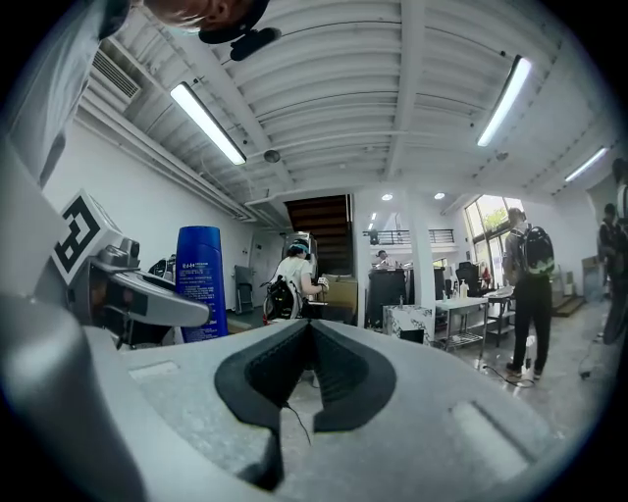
(1) depth check: the spot at pixel (418, 332) vs the spot at pixel (253, 169), which is farther
Solution: The spot at pixel (253, 169) sits farther back.
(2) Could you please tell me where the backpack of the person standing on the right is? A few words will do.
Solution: On the person's back
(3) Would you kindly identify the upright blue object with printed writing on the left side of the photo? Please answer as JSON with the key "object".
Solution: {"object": "bottle"}
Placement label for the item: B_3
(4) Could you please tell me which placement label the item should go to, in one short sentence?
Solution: The item should go to B_3.
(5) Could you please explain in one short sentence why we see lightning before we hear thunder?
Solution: We see lightning first because light travels much faster than sound.
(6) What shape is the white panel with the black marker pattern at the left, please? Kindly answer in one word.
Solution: Square
(7) depth from camera for the bottle at (200, 285)
Answer in metres.
Solution: The depth is 0.13 m.
(8) Along the viewing direction, how far away is the spot at pixel (424, 141) (metres)?
Solution: The camera is 1.49 m from the spot at pixel (424, 141).
